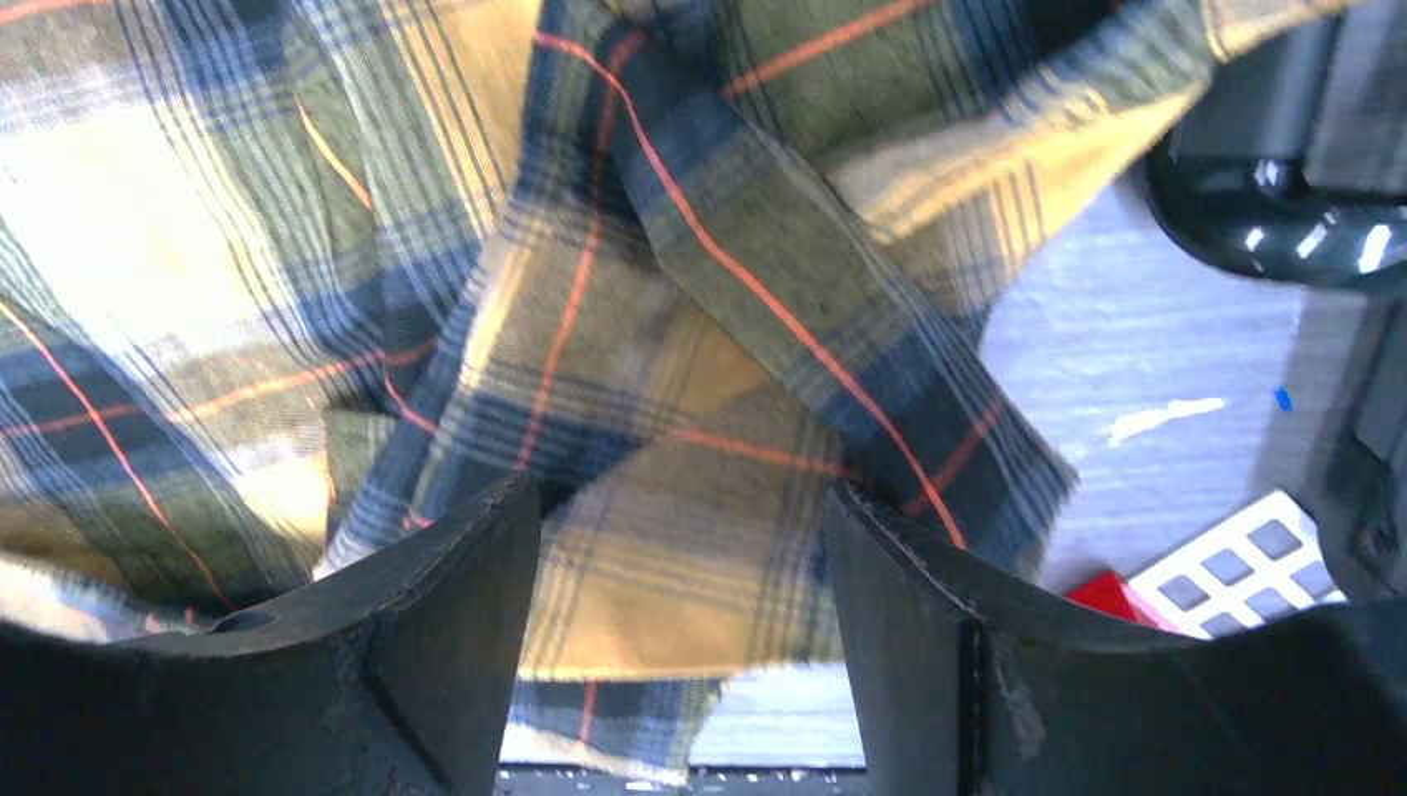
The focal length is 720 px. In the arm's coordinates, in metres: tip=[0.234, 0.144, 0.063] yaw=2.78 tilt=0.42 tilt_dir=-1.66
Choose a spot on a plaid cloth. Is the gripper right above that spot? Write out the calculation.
Plaid cloth: pixel (432, 244)
Where the gripper would land: (680, 493)
Error right in the picture ≈ -0.060 m
Error up in the picture ≈ 0.043 m
Picture right, in the arm's axes = (cos(yaw), sin(yaw)) = (cos(2.78), sin(2.78)) = (-0.935, 0.354)
Picture up, in the arm's axes = (-sin(yaw), cos(yaw)) = (-0.354, -0.935)
Move = error right · picture right + error up · picture up = -0.060 · (-0.935, 0.354) + 0.043 · (-0.354, -0.935) = (0.041, -0.061) m
Target = tip + move = (0.234, 0.144) + (0.041, -0.061) = (0.275, 0.083) m
Length of the move = √(0.041² + (-0.061)²) = 0.073 m
Lined up (within 0.02 m)? 0.073 ≥ 0.02, so no
